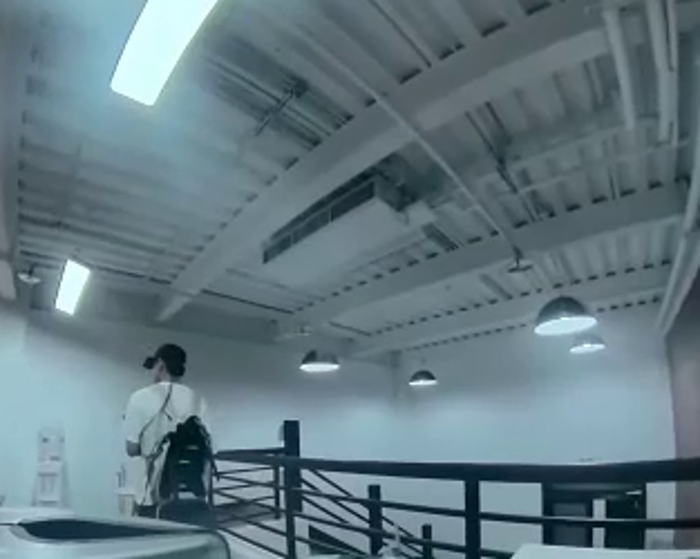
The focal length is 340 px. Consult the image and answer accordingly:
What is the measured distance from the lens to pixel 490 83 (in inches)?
61.71

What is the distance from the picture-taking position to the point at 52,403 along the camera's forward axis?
10.192 ft

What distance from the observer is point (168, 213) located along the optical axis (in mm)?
2903

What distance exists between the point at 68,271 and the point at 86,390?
6.618 feet

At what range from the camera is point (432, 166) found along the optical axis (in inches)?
100.52

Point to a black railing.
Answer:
[540,486]

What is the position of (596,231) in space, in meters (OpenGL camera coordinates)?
(2.142, 0.545, -2.710)

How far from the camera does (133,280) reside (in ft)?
12.691

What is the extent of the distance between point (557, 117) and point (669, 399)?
530.7 cm

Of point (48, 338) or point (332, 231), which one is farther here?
point (48, 338)

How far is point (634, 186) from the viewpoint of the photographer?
250.9 centimetres

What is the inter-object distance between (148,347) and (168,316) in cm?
56.7

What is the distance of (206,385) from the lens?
449.0 centimetres

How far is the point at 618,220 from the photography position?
2.595 meters

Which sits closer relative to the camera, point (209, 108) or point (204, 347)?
point (209, 108)

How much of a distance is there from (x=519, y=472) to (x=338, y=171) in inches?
75.60

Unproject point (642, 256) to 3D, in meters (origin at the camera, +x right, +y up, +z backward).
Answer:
(3.645, 0.538, -3.607)

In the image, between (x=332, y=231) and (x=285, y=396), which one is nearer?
(x=332, y=231)
